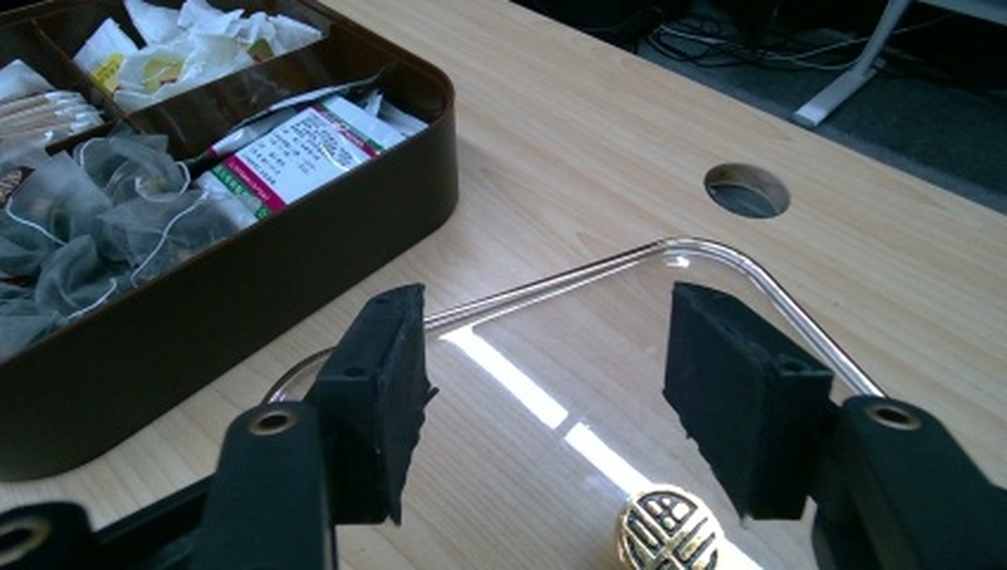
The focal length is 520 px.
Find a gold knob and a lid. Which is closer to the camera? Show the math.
Gold knob: pixel (668, 533), depth ~ 15.8 cm
Lid: pixel (761, 279), depth ~ 26.0 cm
Comparison: 15.8 < 26.0
Closer to the camera: gold knob
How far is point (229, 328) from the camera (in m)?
0.210
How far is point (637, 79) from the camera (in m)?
0.382
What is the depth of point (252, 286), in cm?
20.6
